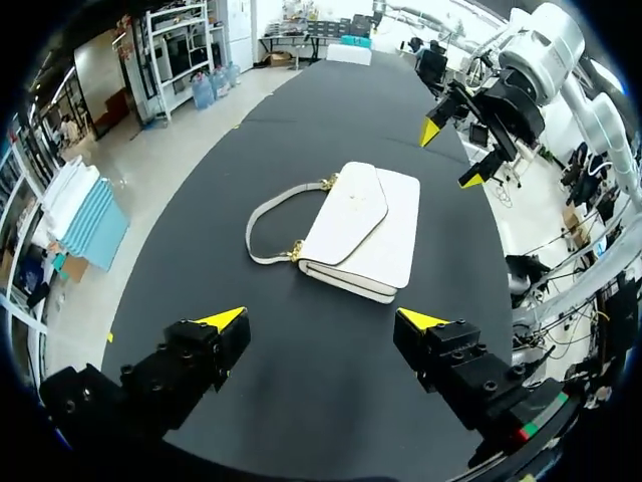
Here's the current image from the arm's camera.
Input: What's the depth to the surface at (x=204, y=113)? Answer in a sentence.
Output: The scene depth at the surface at (x=204, y=113) is 232 cm.
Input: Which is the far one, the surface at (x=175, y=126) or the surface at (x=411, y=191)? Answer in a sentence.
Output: Of the surface at (x=175, y=126) and the surface at (x=411, y=191), the one sitting further away is the surface at (x=175, y=126).
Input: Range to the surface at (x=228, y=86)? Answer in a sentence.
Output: The z-distance from the camera to the surface at (x=228, y=86) is 272 cm.
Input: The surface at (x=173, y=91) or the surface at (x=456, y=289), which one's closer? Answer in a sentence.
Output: Of the surface at (x=456, y=289) and the surface at (x=173, y=91), the lower depth value goes to the surface at (x=456, y=289).
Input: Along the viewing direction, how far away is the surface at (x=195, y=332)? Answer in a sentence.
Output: By my estimate, the surface at (x=195, y=332) is 7 cm from the camera.
